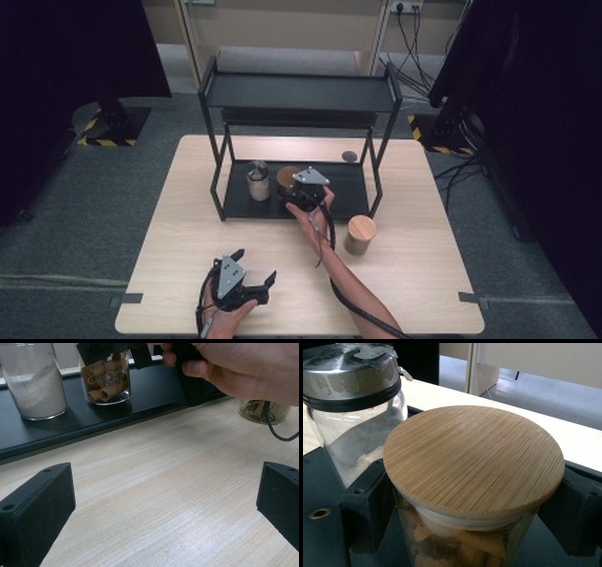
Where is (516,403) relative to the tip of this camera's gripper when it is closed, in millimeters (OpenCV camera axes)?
(527, -438, 1597)

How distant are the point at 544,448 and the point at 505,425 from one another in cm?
1.9

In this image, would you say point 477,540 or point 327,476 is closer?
point 477,540

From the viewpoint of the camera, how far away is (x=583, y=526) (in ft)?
0.227

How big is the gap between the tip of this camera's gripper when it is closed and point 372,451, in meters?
0.051

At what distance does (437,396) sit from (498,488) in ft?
1.069

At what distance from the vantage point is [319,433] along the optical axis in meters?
0.115

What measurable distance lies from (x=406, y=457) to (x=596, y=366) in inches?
56.90

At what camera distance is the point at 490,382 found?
1865 millimetres

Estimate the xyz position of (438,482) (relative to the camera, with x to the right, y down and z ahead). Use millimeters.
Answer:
(-4, 8, 62)

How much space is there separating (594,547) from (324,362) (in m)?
0.137

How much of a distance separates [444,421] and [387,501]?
0.042 m

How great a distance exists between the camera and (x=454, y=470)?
6.6 cm

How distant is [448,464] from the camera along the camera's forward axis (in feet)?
0.225

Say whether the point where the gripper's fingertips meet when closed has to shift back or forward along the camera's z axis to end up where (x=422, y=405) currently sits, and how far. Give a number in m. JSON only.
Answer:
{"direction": "forward", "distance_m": 0.222}

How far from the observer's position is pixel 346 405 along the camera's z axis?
9.7 centimetres

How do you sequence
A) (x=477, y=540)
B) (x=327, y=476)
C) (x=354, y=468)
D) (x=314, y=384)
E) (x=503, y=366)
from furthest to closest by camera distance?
(x=503, y=366), (x=327, y=476), (x=354, y=468), (x=314, y=384), (x=477, y=540)

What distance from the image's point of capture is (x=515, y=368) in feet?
4.744

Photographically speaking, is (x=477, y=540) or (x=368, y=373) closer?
(x=477, y=540)

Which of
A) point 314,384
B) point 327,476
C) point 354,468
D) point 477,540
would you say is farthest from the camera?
point 327,476

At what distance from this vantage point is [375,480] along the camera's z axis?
0.071 metres

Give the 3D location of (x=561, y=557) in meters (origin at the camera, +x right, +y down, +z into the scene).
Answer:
(0.077, 0.072, 0.146)

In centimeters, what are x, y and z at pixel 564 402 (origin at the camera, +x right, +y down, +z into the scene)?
(95.5, -45.2, 177.0)

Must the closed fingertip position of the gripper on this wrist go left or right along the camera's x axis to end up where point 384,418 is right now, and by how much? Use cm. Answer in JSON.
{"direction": "left", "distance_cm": 4.1}

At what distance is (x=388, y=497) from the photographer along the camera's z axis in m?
0.080

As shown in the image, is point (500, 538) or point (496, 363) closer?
point (500, 538)

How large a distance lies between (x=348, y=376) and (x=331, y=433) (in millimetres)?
36
